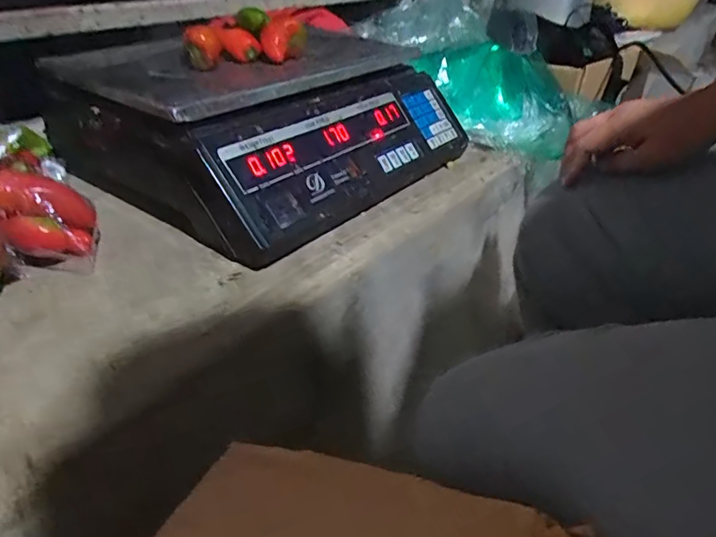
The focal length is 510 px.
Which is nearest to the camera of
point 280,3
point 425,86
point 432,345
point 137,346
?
point 137,346

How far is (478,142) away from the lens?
0.628 m

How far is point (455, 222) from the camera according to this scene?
0.535 m

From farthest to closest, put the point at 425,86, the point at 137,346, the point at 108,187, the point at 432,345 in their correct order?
the point at 432,345
the point at 425,86
the point at 108,187
the point at 137,346

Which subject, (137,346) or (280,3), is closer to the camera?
(137,346)

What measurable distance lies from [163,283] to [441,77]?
1.497 ft

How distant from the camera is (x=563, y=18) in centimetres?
116.5

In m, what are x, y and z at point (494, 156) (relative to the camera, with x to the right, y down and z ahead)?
(0.164, -0.134, 0.615)

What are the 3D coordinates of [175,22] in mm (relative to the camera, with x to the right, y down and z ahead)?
(-219, -295, 615)

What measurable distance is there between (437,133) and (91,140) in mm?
352

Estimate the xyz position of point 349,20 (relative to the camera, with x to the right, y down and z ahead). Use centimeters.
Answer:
(-1.5, -43.4, 90.2)

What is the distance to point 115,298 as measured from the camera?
366 millimetres

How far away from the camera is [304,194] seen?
422 mm

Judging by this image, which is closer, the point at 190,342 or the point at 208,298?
the point at 190,342

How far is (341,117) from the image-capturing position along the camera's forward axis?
0.482 meters

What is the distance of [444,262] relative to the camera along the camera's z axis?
21.48 inches

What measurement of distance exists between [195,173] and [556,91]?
0.533 m

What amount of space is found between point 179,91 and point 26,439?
10.97 inches

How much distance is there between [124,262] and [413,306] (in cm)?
27.4

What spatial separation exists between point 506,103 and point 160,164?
1.457ft

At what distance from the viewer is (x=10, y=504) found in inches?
9.47

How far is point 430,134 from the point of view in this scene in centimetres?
56.5

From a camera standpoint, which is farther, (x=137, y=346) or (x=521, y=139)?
(x=521, y=139)
